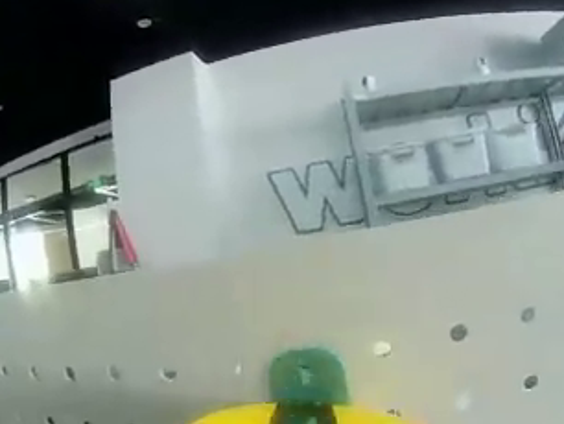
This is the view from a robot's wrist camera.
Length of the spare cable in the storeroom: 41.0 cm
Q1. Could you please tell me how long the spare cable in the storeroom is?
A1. The spare cable in the storeroom is 41.0 cm long.

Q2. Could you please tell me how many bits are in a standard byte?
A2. A standard byte has eight bits.

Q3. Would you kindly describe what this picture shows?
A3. It shows a tilted indoor view of a pale surface dotted with holes, with a white wall, a shelf of bins and some windows beyond it, and a green and yellow part in the foreground.

Q4. How far is the point at (306,380) from me, looking through this camera, in centimeters? Use a full sentence.
A4. The camera sees the point at (306,380) at a depth of 11.6 centimetres.

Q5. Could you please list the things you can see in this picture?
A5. I can see a grey shelf holding pale bins, a white wall with outlined lettering, dark-framed windows, a pale surface with round holes, and a green and yellow part at the bottom edge.

